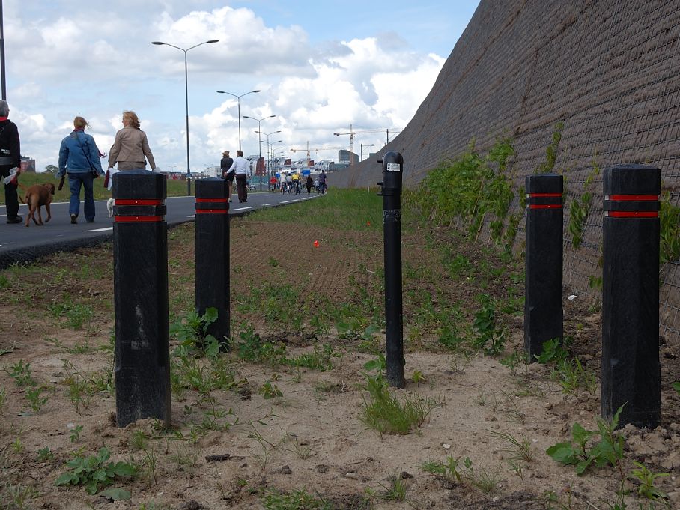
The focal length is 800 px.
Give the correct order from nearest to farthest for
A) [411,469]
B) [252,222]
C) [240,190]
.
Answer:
[411,469] < [252,222] < [240,190]

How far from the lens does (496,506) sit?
2.69m

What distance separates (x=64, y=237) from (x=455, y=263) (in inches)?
241

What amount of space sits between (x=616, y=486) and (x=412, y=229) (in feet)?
38.0

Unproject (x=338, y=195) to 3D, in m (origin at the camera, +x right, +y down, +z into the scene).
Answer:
(-0.05, -2.73, 36.75)

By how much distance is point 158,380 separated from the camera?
11.3 ft

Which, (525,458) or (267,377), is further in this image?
(267,377)

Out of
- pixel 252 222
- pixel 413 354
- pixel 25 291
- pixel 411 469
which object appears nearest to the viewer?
pixel 411 469

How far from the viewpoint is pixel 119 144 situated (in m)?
12.8

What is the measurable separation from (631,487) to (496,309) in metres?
3.47

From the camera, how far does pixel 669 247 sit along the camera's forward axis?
486 centimetres

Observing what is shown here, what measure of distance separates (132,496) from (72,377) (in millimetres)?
1562

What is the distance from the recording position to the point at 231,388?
416 cm

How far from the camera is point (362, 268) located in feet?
28.0

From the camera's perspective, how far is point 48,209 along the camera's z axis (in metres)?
15.0

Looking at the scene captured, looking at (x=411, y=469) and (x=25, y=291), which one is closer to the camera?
(x=411, y=469)

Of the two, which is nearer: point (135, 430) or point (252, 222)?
point (135, 430)

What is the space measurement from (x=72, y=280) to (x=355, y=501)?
566 cm

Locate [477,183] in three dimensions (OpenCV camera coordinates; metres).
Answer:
(2.06, -1.08, 11.97)

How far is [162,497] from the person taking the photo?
280cm

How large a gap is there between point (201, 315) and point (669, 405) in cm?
276

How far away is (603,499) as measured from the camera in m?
2.72

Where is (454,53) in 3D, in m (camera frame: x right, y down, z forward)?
(3.78, -6.66, 26.36)
